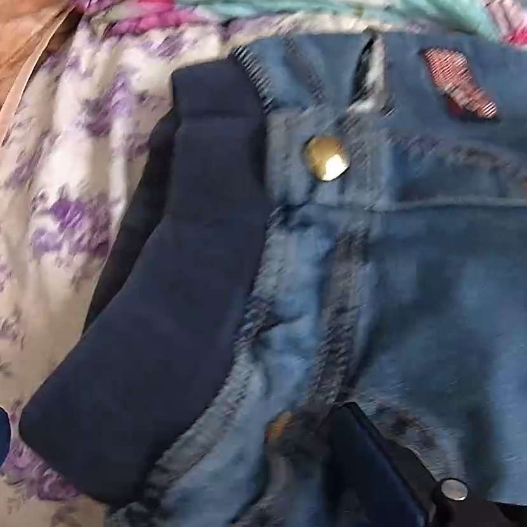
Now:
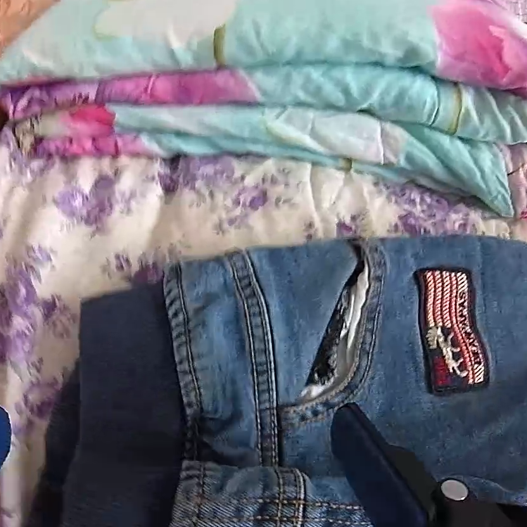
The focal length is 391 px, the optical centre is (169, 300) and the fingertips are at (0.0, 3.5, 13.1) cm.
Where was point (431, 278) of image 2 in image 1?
[434, 54]
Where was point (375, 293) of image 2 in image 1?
[389, 56]
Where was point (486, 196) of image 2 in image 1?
[471, 24]
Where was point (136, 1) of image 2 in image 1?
out of view
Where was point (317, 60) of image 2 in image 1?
out of view
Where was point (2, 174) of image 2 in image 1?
[84, 45]
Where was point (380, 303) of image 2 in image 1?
[395, 63]
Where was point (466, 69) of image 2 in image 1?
out of view
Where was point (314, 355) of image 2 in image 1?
[352, 83]
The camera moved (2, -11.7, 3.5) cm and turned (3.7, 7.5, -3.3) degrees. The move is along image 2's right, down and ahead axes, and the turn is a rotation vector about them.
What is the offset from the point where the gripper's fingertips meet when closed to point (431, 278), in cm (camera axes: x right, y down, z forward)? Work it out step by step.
Match in image 1: (434, 54)
Lens distortion: too large to triangulate
Depth by eye ~ 15.1 cm
Right of the camera ~ 12.1 cm
Down from the camera ~ -1.0 cm
Offset = (right, down, depth) - fingertips = (12.1, -1.0, 15.1) - (0.0, 3.5, 13.1) = (12.1, -4.5, 2.0) cm
Between the fingers? no
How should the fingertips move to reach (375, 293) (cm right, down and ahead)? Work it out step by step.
Match in image 1: (389, 56)
Lens distortion: too large to triangulate
Depth by eye ~ 14.8 cm
Right of the camera ~ 8.7 cm
Down from the camera ~ -0.3 cm
Offset = (right, down, depth) - fingertips = (8.7, -0.3, 14.8) - (0.0, 3.5, 13.1) = (8.7, -3.8, 1.7) cm
Between the fingers? no
